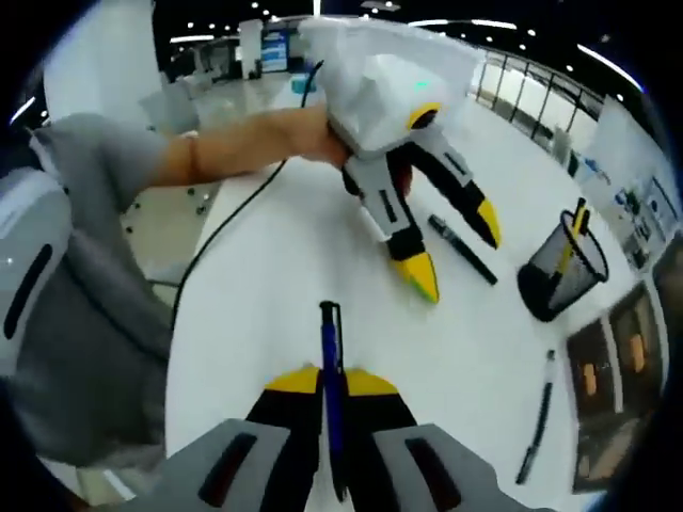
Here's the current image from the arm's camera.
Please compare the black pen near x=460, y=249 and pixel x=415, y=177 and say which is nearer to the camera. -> the black pen near x=460, y=249
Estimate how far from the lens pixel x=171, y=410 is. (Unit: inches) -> about 4.8 inches
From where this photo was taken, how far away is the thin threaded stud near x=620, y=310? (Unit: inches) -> I can't see the thin threaded stud here.
